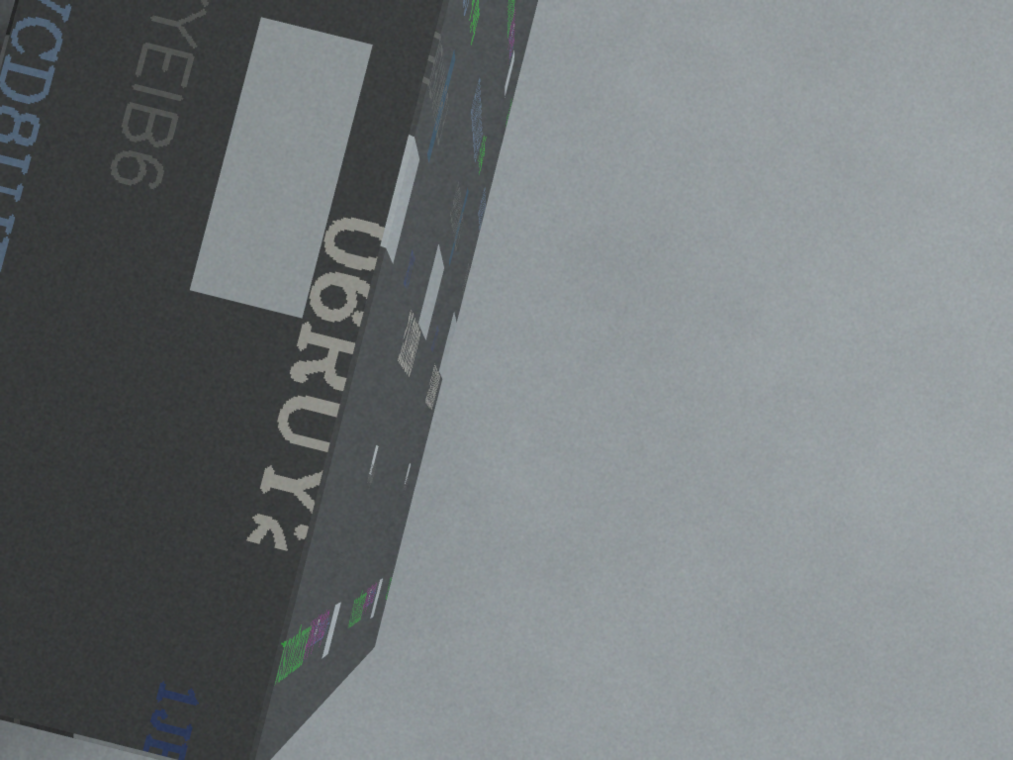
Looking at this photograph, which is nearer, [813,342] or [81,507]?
[81,507]

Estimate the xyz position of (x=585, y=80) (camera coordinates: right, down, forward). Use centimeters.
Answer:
(2.3, -8.7, 59.3)

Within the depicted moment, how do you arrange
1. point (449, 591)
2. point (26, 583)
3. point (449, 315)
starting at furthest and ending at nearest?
point (449, 591)
point (449, 315)
point (26, 583)

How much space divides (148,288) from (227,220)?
0.015 m

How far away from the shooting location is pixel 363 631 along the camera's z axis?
499 mm

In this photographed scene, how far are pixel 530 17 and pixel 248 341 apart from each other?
0.979ft

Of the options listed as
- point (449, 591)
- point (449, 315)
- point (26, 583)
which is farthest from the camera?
point (449, 591)

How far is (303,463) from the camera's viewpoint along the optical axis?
0.959 feet

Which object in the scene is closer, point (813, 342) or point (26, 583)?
point (26, 583)

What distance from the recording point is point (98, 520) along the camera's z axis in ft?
0.957

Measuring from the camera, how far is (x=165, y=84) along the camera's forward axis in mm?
296

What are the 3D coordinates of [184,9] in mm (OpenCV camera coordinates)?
(-47, -54, 297)

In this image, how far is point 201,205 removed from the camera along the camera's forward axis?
11.61 inches

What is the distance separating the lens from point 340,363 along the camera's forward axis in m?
0.293

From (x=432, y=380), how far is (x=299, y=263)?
23.8 centimetres

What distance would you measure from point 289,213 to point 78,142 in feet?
0.106

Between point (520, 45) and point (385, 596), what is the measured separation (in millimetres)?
156

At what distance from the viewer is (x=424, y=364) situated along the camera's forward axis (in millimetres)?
475

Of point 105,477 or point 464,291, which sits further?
point 464,291

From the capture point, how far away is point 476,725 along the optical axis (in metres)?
0.581

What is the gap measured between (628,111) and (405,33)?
0.990ft

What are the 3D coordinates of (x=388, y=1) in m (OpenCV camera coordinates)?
(-0.017, -0.055, 0.297)

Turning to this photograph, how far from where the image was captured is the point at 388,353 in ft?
1.153
